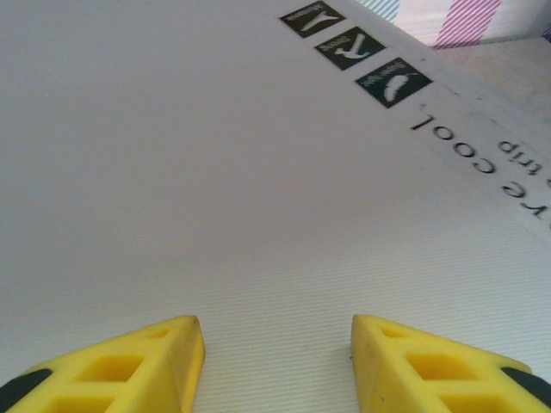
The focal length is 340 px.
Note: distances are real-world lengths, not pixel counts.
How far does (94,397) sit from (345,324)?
0.07m

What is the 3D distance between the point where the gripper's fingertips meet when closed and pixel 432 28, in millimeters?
599

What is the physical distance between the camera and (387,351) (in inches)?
2.70

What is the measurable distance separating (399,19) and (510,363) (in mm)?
557

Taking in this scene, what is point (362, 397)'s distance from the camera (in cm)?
8.1

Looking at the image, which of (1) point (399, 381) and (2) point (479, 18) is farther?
(2) point (479, 18)

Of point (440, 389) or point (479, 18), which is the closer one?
point (440, 389)

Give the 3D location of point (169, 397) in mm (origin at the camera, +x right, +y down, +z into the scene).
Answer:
(-21, 39, 69)

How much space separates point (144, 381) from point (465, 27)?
674 mm

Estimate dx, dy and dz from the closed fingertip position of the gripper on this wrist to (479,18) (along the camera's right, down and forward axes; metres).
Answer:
(0.335, -0.338, 0.443)

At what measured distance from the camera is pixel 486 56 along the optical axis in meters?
0.53

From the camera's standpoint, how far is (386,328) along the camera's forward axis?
80 mm

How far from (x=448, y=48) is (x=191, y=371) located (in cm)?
65.6

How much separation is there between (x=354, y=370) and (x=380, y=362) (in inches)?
0.95

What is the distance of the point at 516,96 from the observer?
0.48 meters

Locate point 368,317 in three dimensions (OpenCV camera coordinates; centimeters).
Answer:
(2.5, 2.8, 8.6)

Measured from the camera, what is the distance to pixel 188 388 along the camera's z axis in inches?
3.34

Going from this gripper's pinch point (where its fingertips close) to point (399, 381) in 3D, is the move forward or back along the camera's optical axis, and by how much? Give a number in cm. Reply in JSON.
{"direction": "back", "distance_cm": 3.3}

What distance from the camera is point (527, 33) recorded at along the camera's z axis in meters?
0.58

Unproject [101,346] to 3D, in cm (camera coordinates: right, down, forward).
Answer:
(-3.6, 3.0, 7.1)

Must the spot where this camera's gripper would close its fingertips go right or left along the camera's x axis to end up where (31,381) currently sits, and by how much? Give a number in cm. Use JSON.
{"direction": "left", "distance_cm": 4.3}

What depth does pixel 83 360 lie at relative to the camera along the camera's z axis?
6.6 cm

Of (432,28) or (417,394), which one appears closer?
(417,394)

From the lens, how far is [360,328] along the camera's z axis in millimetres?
82
